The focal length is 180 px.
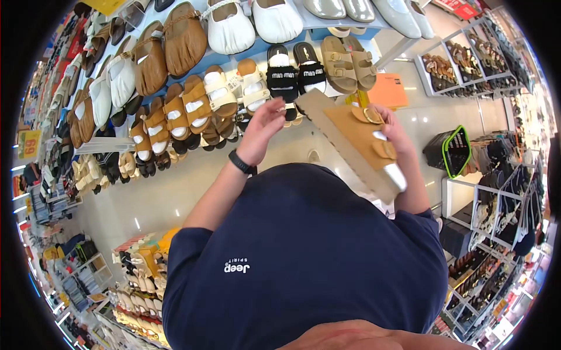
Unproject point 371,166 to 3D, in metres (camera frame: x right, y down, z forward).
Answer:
(0.114, -0.018, 0.225)

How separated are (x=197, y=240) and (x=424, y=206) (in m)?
0.53

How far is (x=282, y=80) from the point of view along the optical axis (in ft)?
1.79

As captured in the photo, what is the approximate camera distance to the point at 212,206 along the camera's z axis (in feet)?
1.14

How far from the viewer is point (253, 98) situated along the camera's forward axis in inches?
22.05

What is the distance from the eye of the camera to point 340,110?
0.856ft

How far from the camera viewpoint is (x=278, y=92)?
0.57 m

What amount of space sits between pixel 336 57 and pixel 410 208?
0.53 meters

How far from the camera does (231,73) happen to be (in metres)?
0.59

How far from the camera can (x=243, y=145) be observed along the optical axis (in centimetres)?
35.0

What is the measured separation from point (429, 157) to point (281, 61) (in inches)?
84.18

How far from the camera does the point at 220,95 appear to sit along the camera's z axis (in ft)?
1.78

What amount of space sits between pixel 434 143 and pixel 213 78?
2423 millimetres

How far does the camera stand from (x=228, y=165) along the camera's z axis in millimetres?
361

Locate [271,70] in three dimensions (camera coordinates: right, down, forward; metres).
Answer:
(-0.053, -0.364, 0.521)

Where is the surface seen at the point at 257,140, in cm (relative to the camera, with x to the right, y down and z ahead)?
(-5.8, -7.3, 33.1)

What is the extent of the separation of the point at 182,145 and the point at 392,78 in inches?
53.13

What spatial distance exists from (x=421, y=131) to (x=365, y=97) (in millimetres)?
1618
